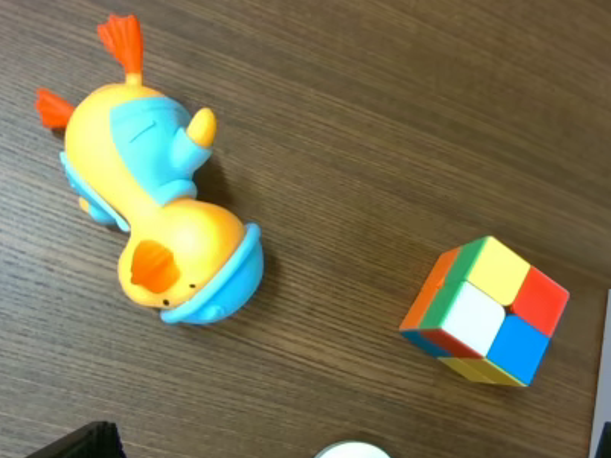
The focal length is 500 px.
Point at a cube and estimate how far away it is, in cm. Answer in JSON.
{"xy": [486, 309], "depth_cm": 21.6}
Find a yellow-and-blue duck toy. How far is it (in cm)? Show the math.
Location: (137, 143)
Edges: (111, 83), (220, 318)
Size in pixels = √((220 - 111)² + (318 - 83)²) = 259 px
True size ≈ 10.1 cm
Distance from the camera = focal length × true size / size in pixels = 500 × 10.1 / 259 = 19.5 cm
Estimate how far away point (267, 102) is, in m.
0.255
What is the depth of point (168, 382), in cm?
22.1
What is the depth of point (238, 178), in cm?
24.5
